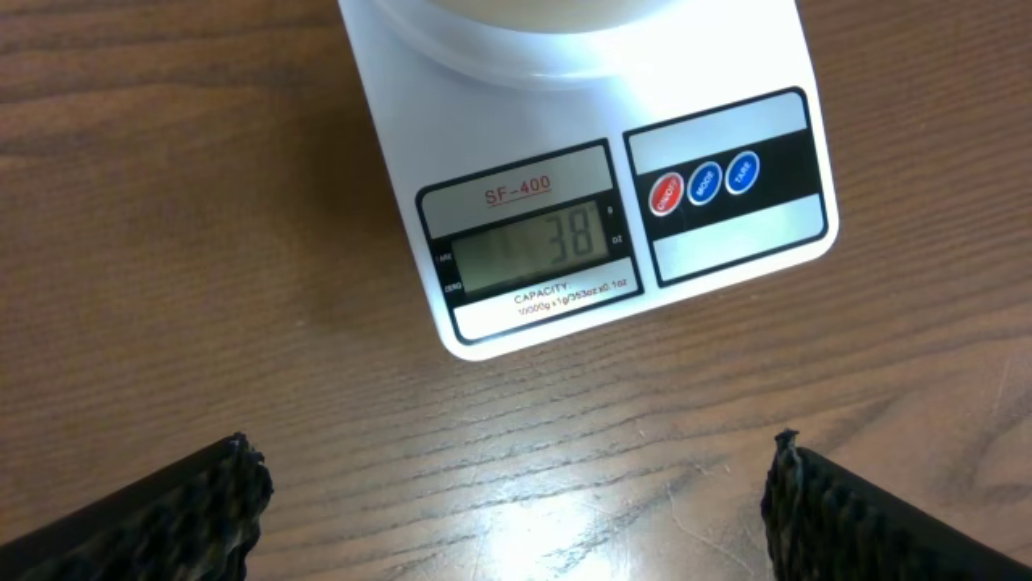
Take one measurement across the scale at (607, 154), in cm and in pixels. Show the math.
Actual size ≈ 14.8 cm
Edge pixels: (393, 185), (810, 66)
Size in the image = √((810 - 393)² + (185 - 66)²) = 434 px
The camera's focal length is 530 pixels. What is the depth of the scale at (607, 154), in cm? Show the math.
Depth = focal length · actual size / size in the image = 530 · 14.8 / 434 = 18.1 cm
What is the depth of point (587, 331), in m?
0.197
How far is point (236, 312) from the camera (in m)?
0.186
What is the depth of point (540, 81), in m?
0.169
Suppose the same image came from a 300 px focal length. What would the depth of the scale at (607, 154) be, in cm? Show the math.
Depth = focal length · actual size / size in the image = 300 · 14.8 / 434 = 10.2 cm
